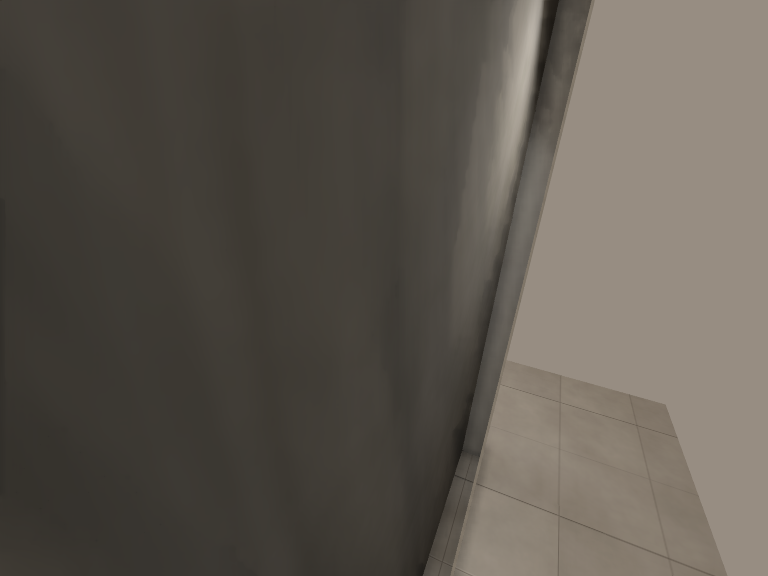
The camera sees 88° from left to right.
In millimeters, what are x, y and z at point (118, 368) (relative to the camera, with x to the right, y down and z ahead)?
(-75, 23, 112)

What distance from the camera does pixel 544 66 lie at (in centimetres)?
126.3

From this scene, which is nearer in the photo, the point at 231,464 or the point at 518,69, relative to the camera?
the point at 231,464

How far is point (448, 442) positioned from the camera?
1.15 m

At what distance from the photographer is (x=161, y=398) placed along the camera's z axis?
0.423 feet

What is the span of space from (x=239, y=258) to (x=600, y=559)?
6.348ft

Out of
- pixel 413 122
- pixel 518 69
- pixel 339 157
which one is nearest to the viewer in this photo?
pixel 339 157

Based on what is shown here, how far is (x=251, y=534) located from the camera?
0.20 m

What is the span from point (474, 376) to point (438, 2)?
141.6 cm

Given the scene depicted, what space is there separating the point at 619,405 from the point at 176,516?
2743 mm

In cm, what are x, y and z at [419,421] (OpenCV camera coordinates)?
(5.4, 20.2, 60.2)

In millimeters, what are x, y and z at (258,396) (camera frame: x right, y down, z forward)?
(-57, 49, 181)

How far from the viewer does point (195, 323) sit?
0.444 feet

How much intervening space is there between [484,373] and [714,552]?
3.654 ft

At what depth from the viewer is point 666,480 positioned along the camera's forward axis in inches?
74.27

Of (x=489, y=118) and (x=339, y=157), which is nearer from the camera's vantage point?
(x=339, y=157)

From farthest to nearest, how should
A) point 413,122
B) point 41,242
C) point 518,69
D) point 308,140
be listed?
point 518,69 → point 413,122 → point 308,140 → point 41,242

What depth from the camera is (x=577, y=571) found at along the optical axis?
4.817ft

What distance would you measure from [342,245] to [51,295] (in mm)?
146

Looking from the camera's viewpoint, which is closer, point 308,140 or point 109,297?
point 109,297

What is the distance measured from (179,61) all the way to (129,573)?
0.16 meters

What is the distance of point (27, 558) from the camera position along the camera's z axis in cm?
10.1

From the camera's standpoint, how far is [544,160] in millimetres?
1368
